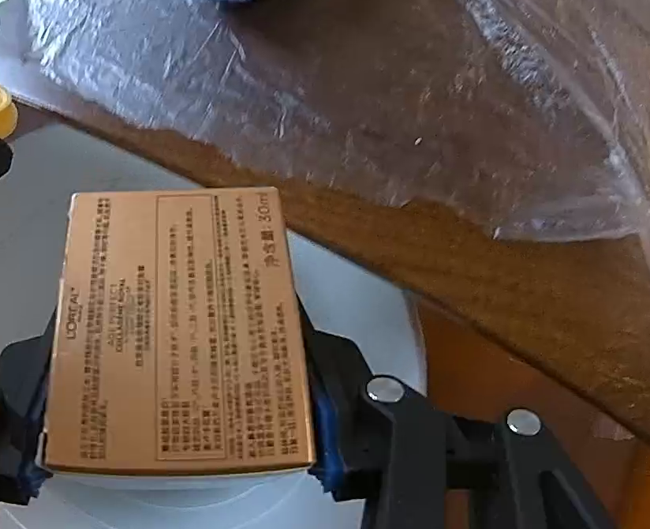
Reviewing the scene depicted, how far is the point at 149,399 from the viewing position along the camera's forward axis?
78 millimetres

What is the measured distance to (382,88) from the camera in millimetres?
166

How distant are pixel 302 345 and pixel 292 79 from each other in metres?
0.109

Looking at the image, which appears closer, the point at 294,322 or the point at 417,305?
the point at 294,322

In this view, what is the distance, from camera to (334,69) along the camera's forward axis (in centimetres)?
16.7

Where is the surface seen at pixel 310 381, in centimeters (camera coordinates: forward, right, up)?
(9.3, -0.2, -2.3)

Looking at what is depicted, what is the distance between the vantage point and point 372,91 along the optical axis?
166mm

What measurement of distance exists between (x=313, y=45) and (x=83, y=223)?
0.382 feet

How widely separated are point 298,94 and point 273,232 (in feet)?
0.262

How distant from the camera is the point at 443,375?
150mm

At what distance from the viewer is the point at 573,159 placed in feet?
0.543

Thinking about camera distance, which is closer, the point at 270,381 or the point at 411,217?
the point at 270,381

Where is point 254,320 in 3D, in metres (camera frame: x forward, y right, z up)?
(0.091, -0.013, -0.011)

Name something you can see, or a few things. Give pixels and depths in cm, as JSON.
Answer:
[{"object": "single gold cardboard carton", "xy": [177, 324], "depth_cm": 8.7}]

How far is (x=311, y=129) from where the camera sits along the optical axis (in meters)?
0.159

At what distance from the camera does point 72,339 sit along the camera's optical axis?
8.0 centimetres

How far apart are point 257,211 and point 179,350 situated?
0.036 m
